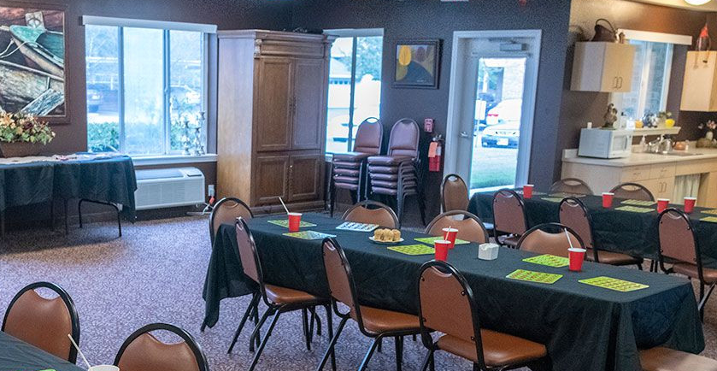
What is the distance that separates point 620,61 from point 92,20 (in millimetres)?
5152

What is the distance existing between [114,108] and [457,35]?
12.2 feet

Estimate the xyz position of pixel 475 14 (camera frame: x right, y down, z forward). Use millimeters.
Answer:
(1171, -1750, 9071)

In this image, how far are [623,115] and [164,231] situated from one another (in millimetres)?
5302

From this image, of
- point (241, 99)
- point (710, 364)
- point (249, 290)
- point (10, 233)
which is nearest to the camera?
point (710, 364)

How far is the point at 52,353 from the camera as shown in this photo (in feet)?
9.50

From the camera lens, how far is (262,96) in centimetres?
926

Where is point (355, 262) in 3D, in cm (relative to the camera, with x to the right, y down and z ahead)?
(-2, 41, 446)

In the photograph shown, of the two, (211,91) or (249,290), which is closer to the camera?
(249,290)

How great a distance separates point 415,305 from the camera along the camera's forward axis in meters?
4.25

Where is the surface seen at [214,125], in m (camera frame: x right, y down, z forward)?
(-1.67, -0.70, 9.68)

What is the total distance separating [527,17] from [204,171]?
3.82 metres

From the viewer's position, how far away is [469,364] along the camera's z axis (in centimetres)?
477

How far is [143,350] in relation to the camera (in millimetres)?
2541

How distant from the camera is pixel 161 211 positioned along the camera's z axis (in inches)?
364

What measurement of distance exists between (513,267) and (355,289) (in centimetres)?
77

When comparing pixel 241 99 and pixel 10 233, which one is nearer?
pixel 10 233

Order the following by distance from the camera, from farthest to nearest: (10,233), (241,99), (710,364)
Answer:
1. (241,99)
2. (10,233)
3. (710,364)

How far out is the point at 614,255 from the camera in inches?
238

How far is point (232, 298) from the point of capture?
570 centimetres

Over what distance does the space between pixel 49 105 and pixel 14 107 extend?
0.37 m

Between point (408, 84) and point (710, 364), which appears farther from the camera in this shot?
point (408, 84)

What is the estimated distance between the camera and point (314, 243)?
4.60 meters
